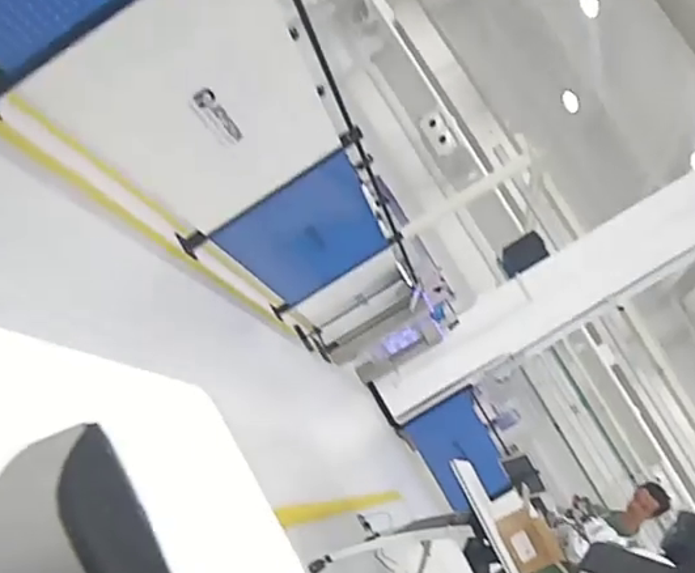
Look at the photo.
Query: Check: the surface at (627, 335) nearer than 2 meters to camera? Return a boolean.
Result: False
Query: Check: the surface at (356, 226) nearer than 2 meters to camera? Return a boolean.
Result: False
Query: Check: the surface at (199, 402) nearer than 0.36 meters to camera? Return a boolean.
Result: False
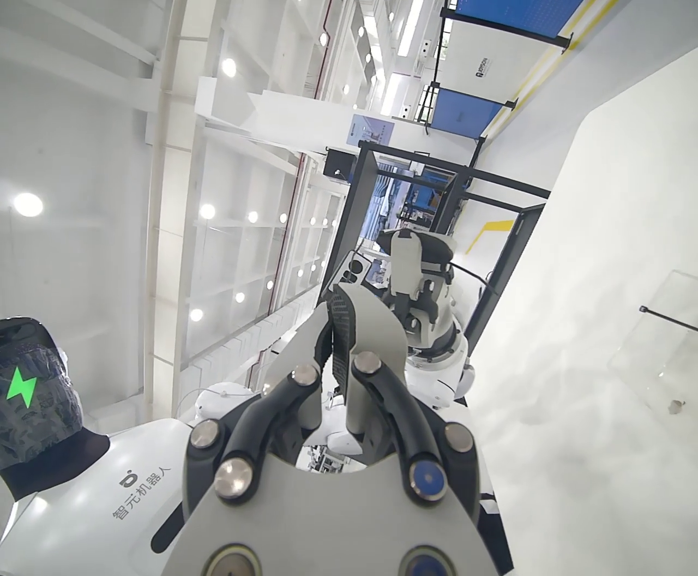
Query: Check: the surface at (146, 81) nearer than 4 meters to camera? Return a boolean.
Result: True
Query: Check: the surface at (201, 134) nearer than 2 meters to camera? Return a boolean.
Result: False
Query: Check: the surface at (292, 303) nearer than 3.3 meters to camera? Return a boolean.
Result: False
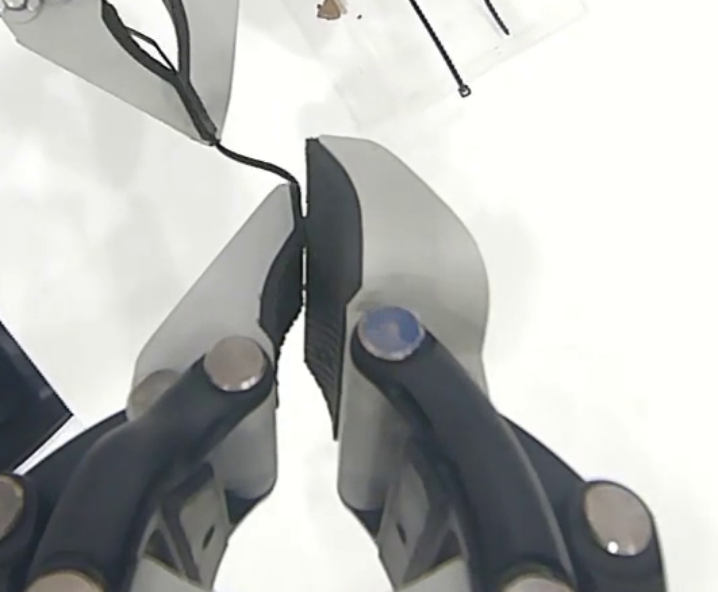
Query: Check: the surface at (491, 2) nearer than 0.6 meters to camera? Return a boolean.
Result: True
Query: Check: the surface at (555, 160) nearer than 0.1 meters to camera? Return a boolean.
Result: False
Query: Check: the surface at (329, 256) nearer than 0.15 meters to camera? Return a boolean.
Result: True
